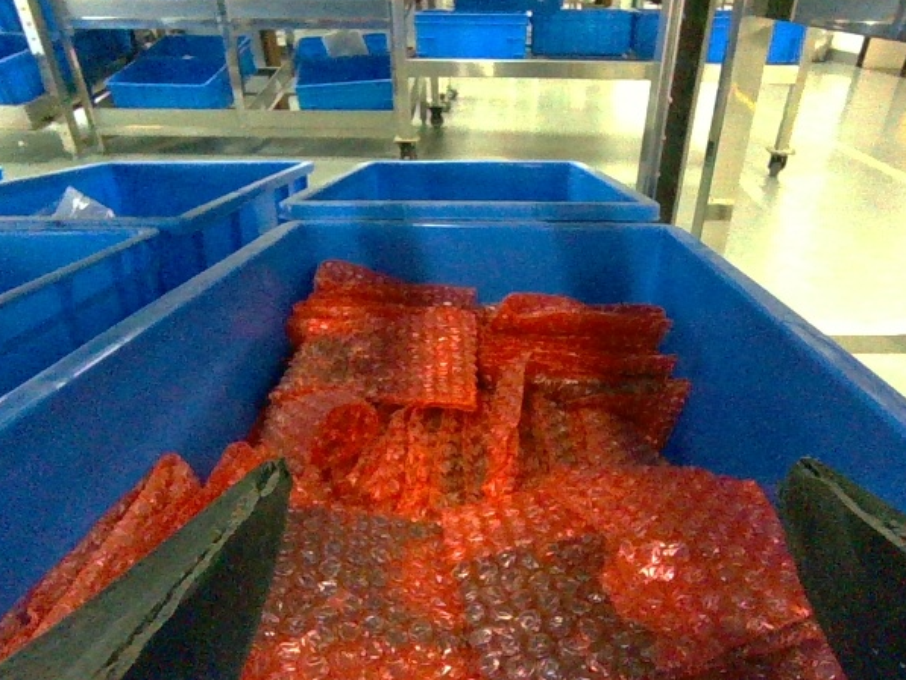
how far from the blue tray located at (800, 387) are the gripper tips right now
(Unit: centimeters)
24.9 cm

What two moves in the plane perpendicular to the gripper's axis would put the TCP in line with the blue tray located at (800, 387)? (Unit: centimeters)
14.9 cm right, 10.0 cm down

